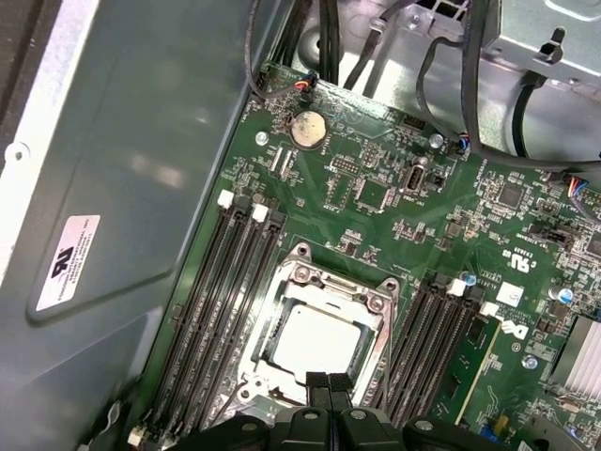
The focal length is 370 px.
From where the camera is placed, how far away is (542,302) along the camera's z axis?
215 millimetres

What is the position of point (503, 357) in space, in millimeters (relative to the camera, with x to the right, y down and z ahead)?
(120, 75, 218)

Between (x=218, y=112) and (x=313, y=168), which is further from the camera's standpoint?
(x=313, y=168)

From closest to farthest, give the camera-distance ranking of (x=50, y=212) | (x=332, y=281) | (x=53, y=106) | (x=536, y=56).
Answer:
(x=53, y=106)
(x=50, y=212)
(x=536, y=56)
(x=332, y=281)

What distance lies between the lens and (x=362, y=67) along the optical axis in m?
0.23

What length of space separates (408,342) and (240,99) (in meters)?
0.17

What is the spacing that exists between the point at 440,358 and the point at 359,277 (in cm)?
6.7

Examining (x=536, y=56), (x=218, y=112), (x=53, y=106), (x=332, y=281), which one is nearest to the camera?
(x=53, y=106)

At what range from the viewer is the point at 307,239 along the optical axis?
8.64 inches

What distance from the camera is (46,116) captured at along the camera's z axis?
0.07 metres

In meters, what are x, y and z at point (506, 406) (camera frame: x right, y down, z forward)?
(0.123, 0.105, 0.219)

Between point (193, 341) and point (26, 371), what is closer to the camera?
point (26, 371)

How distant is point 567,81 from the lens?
0.462 feet

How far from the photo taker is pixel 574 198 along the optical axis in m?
0.20

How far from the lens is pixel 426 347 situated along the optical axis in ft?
0.71

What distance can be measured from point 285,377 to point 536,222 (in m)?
0.17

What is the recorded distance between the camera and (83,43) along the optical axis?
0.234ft

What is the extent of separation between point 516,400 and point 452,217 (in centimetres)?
11.6

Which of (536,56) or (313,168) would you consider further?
(313,168)

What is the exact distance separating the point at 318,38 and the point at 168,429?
10.00 inches

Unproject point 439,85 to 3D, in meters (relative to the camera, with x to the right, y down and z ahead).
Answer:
(0.085, -0.088, 0.225)

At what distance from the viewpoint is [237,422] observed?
0.323 feet

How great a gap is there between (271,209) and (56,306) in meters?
0.12
